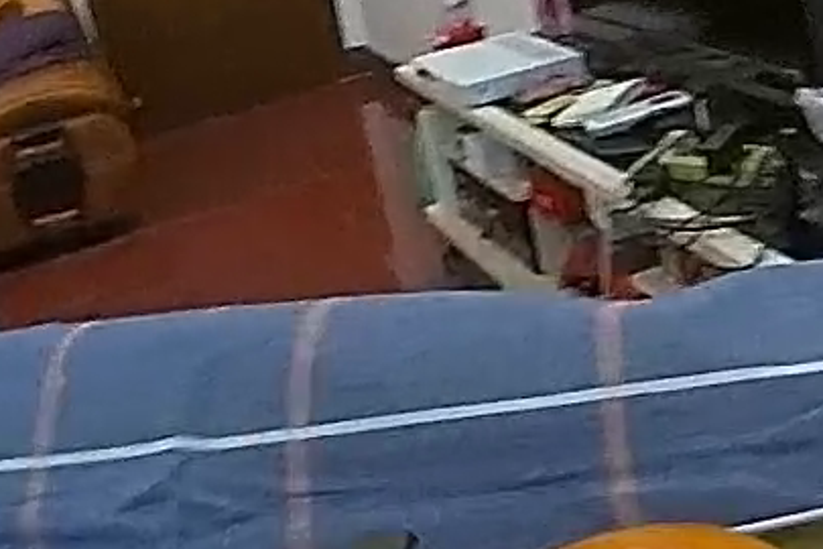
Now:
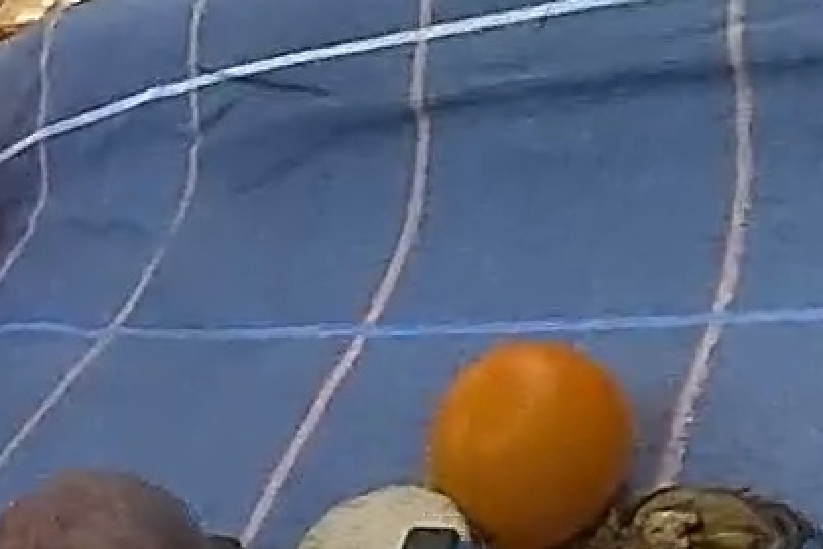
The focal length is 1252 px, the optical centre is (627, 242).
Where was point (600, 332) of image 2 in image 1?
out of view
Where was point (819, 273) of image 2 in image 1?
out of view
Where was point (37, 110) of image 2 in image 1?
out of view
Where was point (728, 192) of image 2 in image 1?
out of view
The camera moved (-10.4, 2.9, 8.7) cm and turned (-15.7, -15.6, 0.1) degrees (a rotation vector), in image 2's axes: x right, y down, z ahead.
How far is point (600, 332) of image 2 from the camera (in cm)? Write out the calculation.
Same point in image 1: out of view, so can't triangulate
Depth by eye ≈ 27.4 cm
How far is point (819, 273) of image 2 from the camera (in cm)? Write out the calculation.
Same point in image 1: out of view, so can't triangulate
Depth by eye ≈ 26.4 cm
